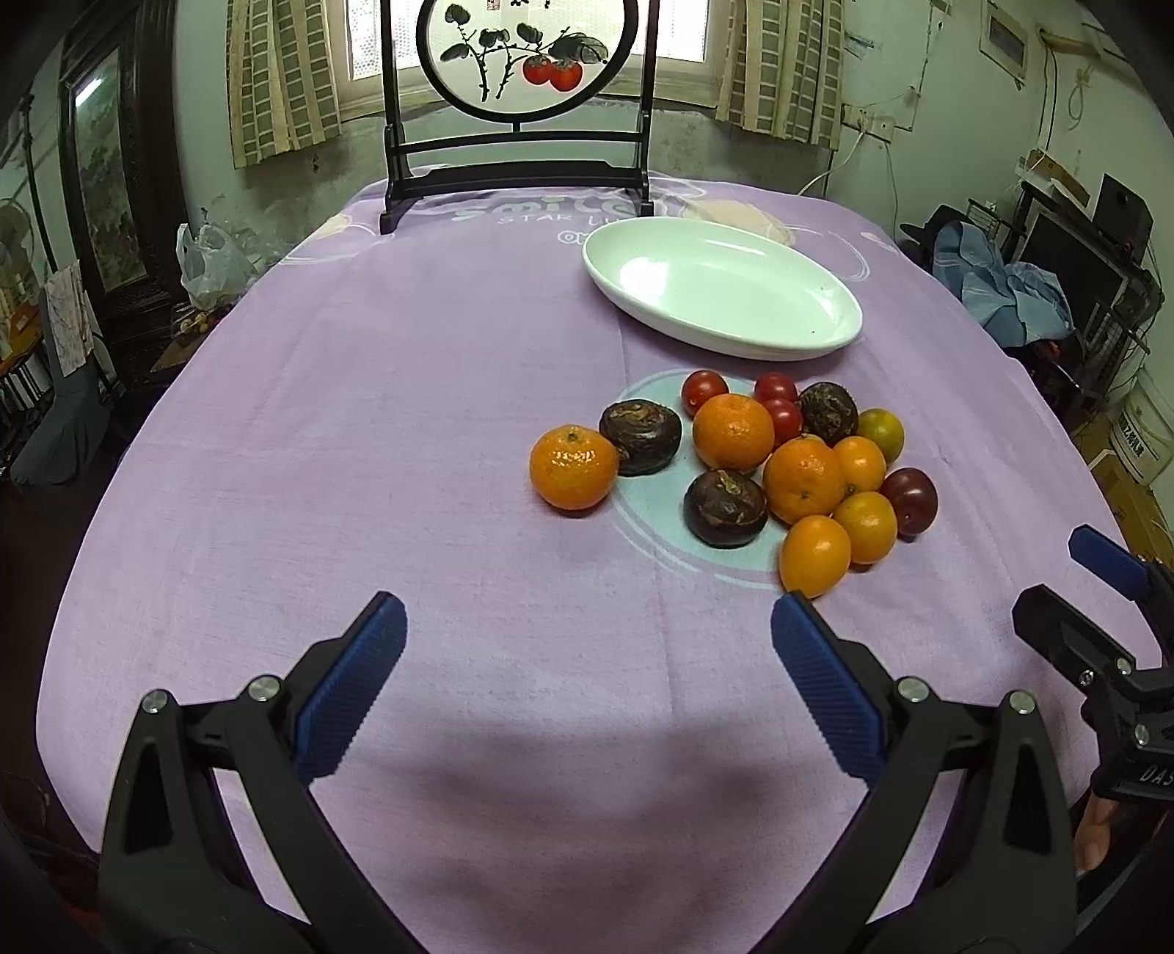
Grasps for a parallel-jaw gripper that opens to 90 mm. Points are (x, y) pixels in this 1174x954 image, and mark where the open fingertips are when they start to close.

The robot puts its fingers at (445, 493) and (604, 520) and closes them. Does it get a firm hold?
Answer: No

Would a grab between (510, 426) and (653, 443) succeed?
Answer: No

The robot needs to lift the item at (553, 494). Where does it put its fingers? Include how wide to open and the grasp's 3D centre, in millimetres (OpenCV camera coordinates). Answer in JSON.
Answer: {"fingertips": [[510, 476], [636, 480]], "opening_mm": 63, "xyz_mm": [-6, 6, 225]}

